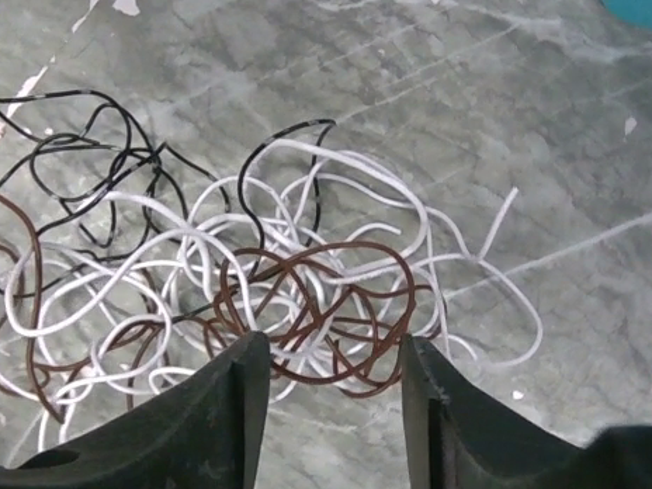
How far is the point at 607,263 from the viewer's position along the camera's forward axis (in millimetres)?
219

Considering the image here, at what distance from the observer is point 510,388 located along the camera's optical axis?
0.234 m

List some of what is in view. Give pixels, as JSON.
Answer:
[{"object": "cables", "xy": [173, 273]}]

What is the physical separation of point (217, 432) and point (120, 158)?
0.151m

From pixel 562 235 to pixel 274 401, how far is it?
129mm

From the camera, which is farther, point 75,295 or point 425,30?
point 75,295

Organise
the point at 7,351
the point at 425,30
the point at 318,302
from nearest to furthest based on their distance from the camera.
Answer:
the point at 425,30, the point at 318,302, the point at 7,351

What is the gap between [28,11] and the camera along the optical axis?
219 millimetres

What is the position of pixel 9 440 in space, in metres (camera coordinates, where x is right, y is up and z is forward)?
(-0.135, -0.084, 0.262)

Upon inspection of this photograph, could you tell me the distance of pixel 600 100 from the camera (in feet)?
0.675

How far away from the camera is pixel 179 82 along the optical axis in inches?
8.64

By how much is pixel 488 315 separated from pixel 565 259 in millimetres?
35

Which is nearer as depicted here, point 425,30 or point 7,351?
point 425,30

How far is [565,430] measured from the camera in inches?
9.28

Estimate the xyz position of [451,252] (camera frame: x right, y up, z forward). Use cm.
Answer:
(4.7, -0.3, 22.4)

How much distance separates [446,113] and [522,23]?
0.038 metres

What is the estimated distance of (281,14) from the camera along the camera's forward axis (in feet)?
0.691

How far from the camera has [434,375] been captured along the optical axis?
0.353 feet
